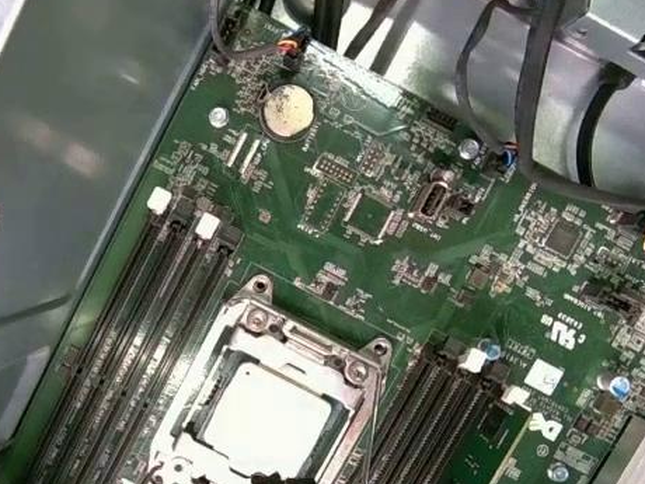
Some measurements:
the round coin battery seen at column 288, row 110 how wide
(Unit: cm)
about 2 cm
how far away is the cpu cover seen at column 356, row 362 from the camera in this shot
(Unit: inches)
about 9 in
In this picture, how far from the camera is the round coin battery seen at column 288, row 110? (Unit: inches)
about 8 in
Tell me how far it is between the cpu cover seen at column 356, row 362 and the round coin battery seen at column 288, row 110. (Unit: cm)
about 10 cm
